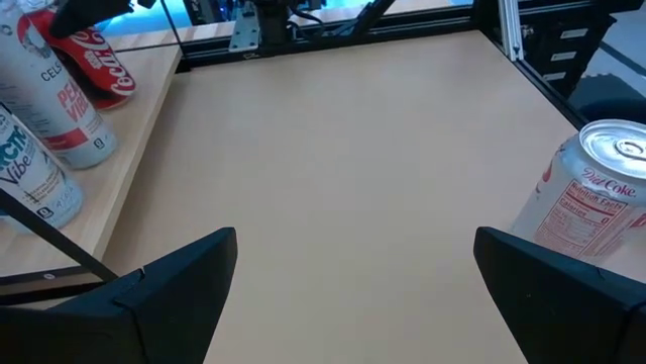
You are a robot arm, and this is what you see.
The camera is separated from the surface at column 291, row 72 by 0.580 m.
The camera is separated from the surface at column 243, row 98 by 0.526 m.
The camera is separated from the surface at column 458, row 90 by 0.491 m.
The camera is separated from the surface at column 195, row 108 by 0.520 m.
